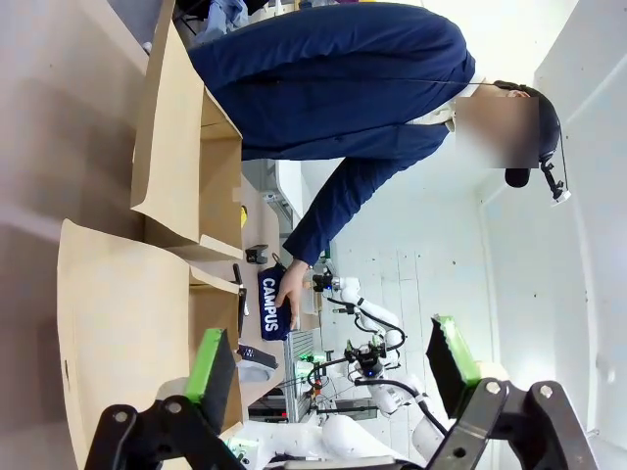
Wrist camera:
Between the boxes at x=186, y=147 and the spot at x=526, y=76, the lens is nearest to the boxes at x=186, y=147.
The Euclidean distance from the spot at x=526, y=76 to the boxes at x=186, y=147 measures 135 in.
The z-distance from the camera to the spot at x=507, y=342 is 137 in.
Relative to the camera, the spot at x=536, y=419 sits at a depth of 3 in.
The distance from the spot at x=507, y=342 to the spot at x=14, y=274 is 166 in.
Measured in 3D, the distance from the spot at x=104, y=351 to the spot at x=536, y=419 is 12 in.
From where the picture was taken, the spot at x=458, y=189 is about 162 in away.
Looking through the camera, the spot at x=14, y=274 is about 9 in away.
